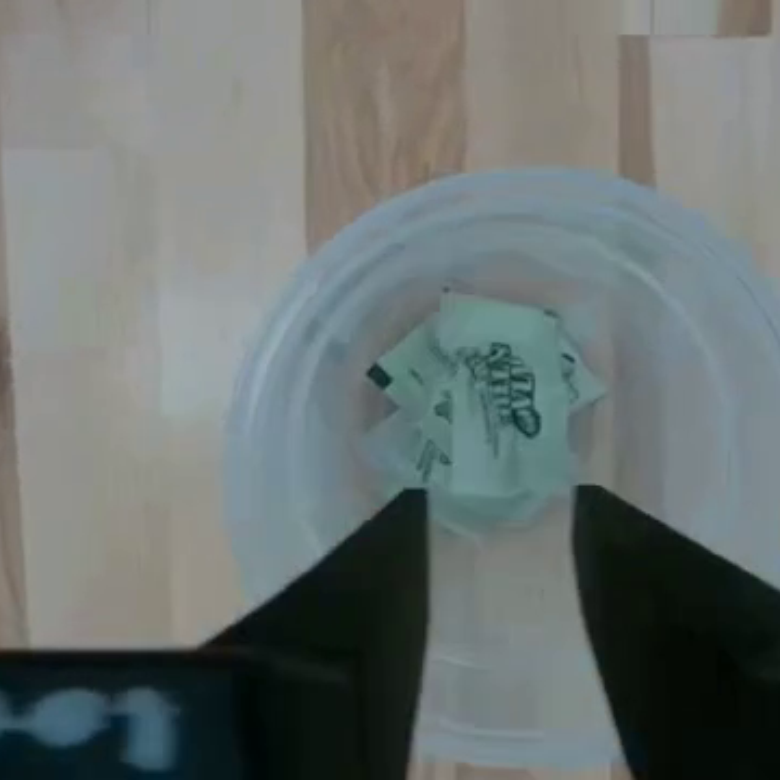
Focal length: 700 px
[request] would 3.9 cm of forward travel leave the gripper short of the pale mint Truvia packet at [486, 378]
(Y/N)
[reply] Y.
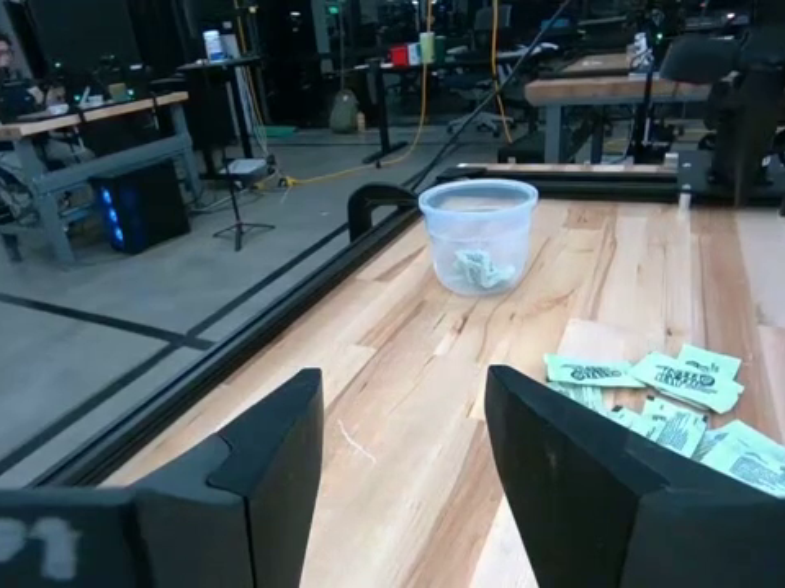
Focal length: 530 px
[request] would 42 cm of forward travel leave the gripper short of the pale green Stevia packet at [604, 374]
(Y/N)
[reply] N.
